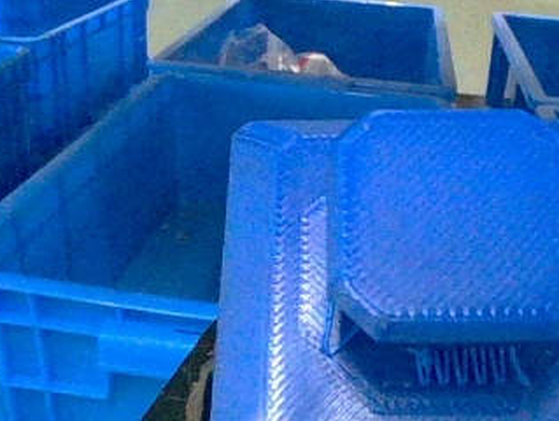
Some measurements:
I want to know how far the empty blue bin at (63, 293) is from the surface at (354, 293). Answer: 14.3 inches
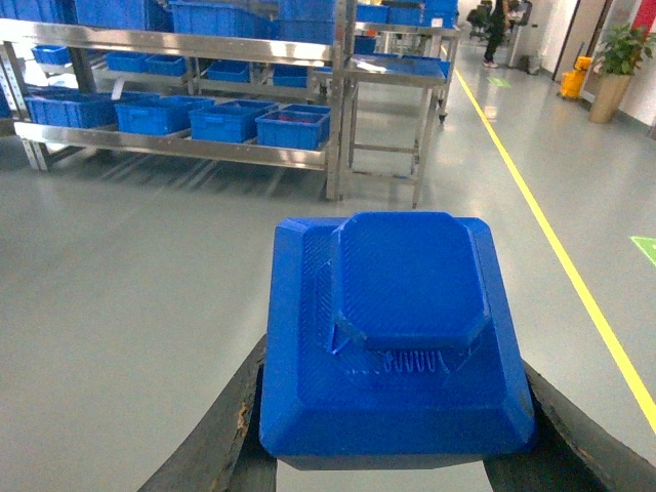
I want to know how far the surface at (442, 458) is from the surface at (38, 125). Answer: 116.4 inches
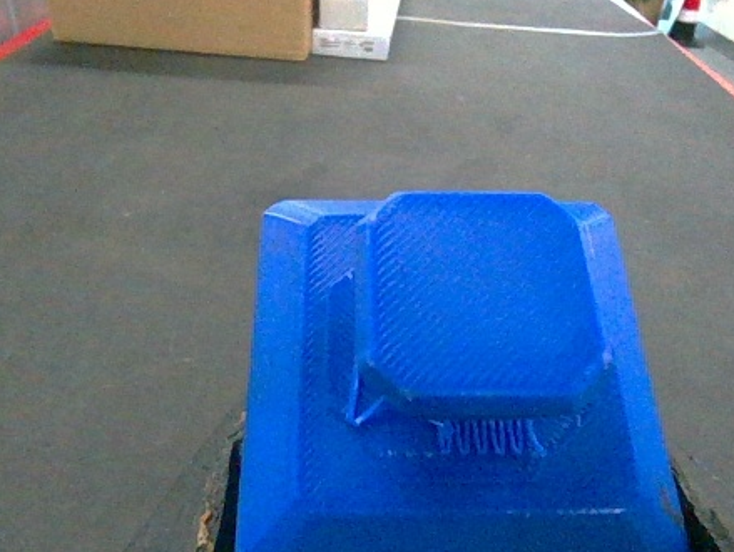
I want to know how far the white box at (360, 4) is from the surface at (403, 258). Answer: 46.9 inches
